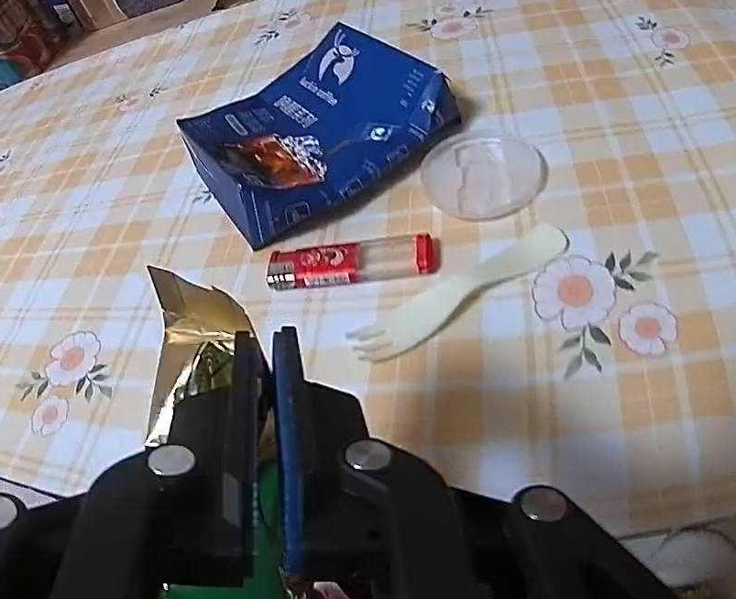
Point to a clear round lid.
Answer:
[485, 178]

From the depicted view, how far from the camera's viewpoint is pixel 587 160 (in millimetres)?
290

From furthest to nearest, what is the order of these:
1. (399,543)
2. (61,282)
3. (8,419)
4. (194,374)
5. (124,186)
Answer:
1. (124,186)
2. (61,282)
3. (8,419)
4. (194,374)
5. (399,543)

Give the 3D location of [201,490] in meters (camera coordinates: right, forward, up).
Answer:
(-0.023, 0.076, -0.028)

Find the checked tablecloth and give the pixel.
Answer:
(719,82)

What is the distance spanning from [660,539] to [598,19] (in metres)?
0.365

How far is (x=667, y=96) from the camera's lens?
303mm

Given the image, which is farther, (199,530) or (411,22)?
(411,22)

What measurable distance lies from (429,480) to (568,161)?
0.259m

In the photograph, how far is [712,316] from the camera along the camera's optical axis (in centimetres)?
21.5

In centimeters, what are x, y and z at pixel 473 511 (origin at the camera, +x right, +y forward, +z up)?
(1.6, 7.9, -3.1)

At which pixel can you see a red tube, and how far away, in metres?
(352, 260), 0.278 metres

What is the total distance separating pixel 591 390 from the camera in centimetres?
21.5

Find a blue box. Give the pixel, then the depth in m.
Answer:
(324, 127), 0.347 m

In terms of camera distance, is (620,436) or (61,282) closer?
(620,436)

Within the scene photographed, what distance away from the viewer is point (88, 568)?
0.053 meters

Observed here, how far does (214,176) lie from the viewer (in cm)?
31.7

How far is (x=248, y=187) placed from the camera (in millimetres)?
288

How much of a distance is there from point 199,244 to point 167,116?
7.41 inches

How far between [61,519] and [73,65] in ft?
2.452

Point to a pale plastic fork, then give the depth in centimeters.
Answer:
(453, 297), 25.8 centimeters

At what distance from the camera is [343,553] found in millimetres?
70
